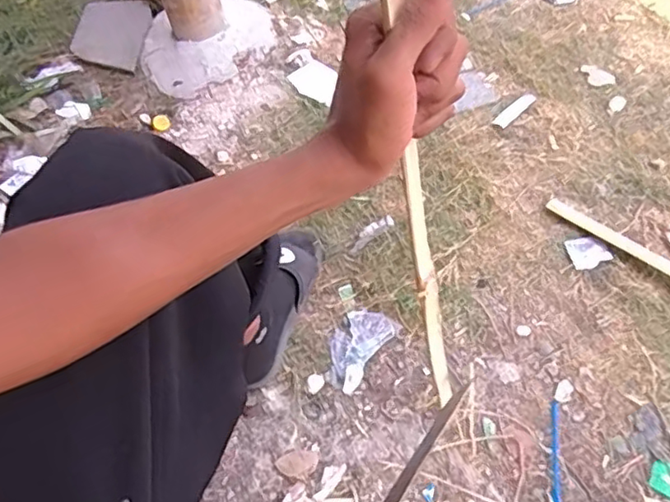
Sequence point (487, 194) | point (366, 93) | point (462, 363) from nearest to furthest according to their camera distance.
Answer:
1. point (366, 93)
2. point (462, 363)
3. point (487, 194)

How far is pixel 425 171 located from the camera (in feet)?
3.259

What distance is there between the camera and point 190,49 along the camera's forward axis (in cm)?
119.4

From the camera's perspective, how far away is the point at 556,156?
3.402ft

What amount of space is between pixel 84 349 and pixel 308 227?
0.643m

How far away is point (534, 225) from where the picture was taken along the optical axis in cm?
94.5

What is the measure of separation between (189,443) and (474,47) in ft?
3.424

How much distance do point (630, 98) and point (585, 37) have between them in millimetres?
185

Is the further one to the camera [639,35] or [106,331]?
[639,35]

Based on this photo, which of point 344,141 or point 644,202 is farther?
point 644,202

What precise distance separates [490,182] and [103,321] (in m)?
0.790

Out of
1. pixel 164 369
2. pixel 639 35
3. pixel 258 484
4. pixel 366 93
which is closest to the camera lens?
pixel 366 93

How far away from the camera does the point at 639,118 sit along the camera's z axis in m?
1.091

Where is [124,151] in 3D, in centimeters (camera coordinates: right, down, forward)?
(-13.2, -6.3, 37.8)

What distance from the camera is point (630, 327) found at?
0.853m

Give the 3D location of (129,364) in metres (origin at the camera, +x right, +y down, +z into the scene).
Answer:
(-0.120, 0.066, 0.359)

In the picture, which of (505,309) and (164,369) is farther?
(505,309)

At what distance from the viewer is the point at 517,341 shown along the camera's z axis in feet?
2.750

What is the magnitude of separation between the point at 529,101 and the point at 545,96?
3.9 centimetres

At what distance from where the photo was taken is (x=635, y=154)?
1.038m

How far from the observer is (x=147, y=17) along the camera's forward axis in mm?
1311

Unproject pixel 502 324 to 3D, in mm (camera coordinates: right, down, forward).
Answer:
(231, 101, 852)

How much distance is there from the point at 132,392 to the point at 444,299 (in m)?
0.560
